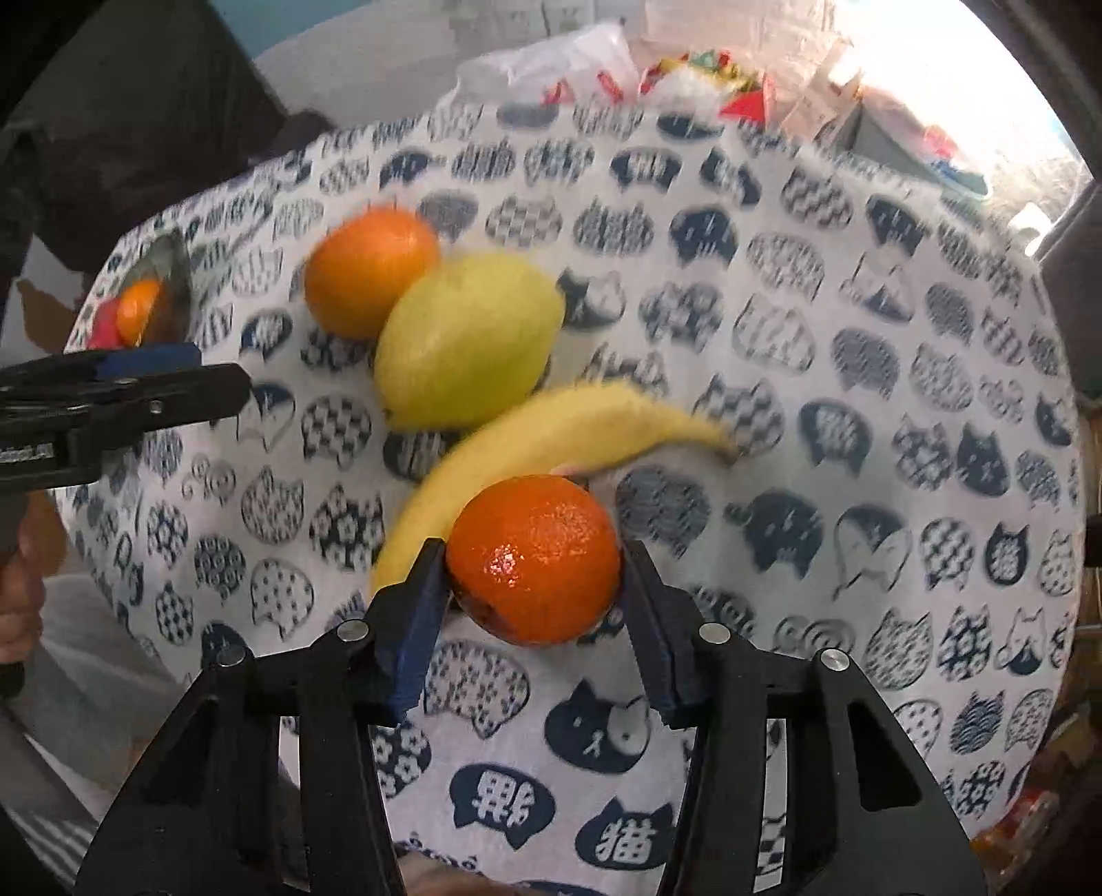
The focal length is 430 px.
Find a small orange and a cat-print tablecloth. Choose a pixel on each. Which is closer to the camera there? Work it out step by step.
Small orange: pixel (534, 559), depth ≈ 10.0 cm
Cat-print tablecloth: pixel (793, 345), depth ≈ 16.7 cm
Compare the depths: 10.0 < 16.7
Closer to the camera: small orange
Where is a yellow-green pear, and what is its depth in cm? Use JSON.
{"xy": [469, 342], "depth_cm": 13.5}
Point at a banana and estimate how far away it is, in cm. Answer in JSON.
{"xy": [538, 442], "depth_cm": 14.9}
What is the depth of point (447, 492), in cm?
14.7
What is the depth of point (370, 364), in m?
0.201
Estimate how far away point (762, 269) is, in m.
0.178
